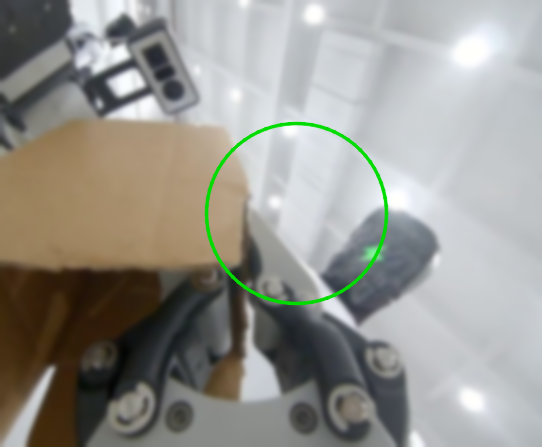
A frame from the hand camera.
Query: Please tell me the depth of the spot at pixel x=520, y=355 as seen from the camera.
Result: 12.6 ft
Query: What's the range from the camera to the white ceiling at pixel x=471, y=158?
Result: 12.9 ft
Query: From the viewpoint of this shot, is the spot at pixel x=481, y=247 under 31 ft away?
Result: yes
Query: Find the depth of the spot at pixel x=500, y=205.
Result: 12.5 ft
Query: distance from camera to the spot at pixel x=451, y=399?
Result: 15.1 ft
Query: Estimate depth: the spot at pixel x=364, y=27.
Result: 14.0 ft
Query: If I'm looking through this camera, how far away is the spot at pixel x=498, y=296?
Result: 12.9 ft
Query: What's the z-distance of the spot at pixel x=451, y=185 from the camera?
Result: 13.7 ft
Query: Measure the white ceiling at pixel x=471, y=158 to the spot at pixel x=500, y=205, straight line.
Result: 2.2 ft
